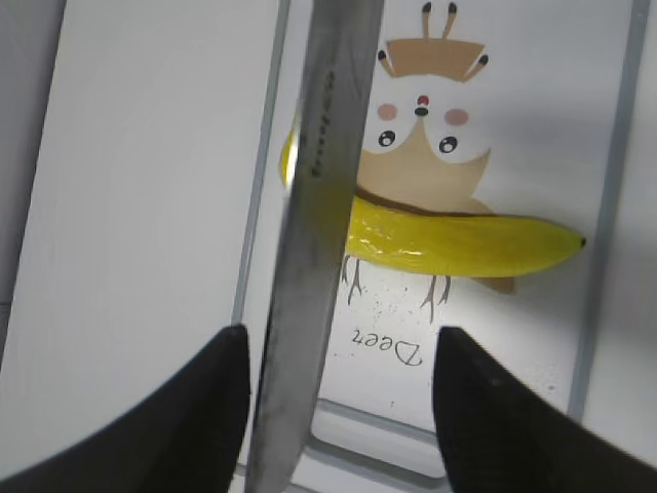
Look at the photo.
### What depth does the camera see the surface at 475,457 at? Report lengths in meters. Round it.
0.09 m

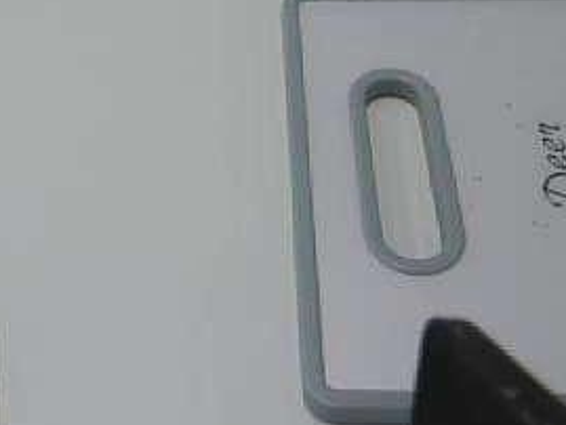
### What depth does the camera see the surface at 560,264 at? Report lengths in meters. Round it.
0.42 m

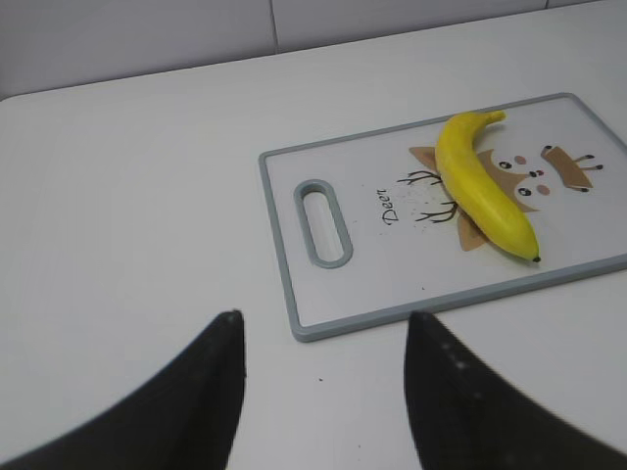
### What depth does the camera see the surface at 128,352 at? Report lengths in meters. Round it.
0.38 m

